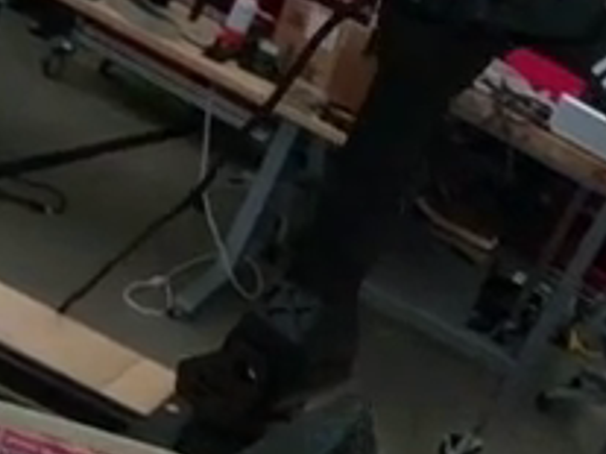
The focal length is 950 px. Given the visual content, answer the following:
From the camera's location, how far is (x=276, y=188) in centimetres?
329.0

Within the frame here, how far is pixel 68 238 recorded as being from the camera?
3.219 m

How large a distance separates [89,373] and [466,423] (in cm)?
252.6

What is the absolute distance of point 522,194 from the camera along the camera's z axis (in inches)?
132.98

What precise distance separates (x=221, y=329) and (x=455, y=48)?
2573 mm

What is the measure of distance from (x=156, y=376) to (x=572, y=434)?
113.07 inches

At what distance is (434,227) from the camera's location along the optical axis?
3.643 meters

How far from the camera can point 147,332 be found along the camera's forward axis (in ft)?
9.449

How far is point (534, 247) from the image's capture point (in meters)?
3.381

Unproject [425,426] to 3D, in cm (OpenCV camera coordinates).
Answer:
(39.3, 64.3, 304.2)

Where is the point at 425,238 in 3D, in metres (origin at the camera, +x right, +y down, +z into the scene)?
(0.500, 0.047, 3.868)

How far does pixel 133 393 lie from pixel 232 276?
2523 mm

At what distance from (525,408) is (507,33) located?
10.228 ft

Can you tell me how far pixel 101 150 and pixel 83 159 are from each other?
0.637ft

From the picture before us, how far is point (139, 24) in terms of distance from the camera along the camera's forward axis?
114.53 inches

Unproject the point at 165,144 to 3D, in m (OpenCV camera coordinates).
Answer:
(-0.570, -0.354, 4.483)

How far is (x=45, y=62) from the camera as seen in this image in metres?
4.761

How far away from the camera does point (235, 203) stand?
361.1 cm
